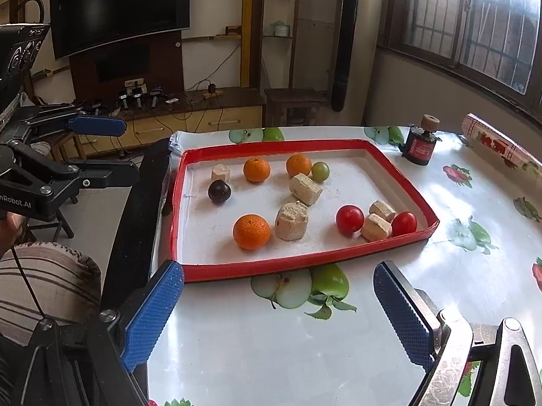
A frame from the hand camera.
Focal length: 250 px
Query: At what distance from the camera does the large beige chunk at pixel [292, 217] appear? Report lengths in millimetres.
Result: Roughly 257 mm from the viewpoint.
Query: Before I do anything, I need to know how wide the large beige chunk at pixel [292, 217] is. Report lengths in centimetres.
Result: Probably around 3.3 cm.
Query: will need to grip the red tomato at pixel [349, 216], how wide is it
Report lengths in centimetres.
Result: It's about 3.2 cm across.
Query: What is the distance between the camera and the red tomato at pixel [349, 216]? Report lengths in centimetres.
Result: Somewhere near 26.6 cm.
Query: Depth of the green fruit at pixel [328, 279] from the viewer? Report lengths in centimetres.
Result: It's roughly 23.4 cm from the lens.
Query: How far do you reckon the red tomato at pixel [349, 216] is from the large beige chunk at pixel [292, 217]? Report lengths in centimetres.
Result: It's about 6.3 cm.
